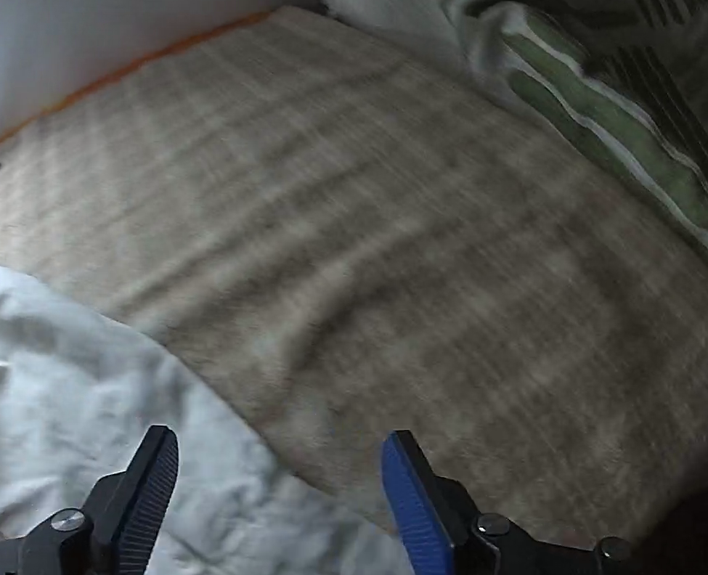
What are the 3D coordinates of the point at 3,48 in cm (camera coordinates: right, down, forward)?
(-39.6, -30.2, 35.3)

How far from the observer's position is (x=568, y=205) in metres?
0.24

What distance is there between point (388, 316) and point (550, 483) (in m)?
0.10

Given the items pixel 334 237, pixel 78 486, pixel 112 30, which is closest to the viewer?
pixel 78 486

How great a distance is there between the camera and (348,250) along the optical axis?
234 mm

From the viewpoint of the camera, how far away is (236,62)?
0.39 meters

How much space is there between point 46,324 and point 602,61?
1.412 ft

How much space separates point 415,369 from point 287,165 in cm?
16.2

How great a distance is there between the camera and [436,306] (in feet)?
0.69

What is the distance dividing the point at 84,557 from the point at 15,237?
323mm

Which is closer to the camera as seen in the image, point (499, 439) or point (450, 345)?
point (499, 439)

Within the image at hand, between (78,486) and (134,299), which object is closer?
(78,486)

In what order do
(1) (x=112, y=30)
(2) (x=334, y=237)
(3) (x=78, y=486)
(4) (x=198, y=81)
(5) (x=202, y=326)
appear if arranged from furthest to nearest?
1. (1) (x=112, y=30)
2. (4) (x=198, y=81)
3. (2) (x=334, y=237)
4. (5) (x=202, y=326)
5. (3) (x=78, y=486)

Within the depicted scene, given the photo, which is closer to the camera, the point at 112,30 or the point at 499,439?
the point at 499,439

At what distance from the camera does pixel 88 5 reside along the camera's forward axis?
38.5cm

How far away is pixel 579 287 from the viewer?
210 mm

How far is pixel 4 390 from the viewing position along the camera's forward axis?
0.635ft

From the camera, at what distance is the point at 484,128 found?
0.964ft

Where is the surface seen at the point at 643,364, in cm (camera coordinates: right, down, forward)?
(14.3, 3.4, 18.2)

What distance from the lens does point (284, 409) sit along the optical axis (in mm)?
184

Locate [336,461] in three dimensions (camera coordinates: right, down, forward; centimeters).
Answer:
(-0.5, 6.9, 17.0)

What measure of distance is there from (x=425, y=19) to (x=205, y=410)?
1.348 feet

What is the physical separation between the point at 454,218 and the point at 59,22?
0.50 meters
